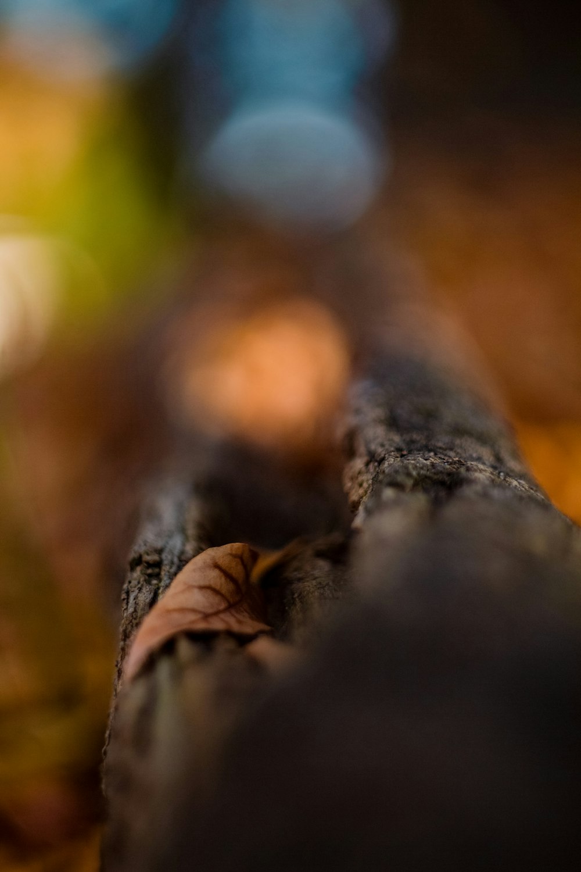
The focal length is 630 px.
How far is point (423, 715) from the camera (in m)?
0.133
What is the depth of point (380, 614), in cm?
14.2
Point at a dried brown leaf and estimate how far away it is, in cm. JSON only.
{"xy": [204, 601], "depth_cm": 16.7}
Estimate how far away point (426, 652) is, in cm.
13.8
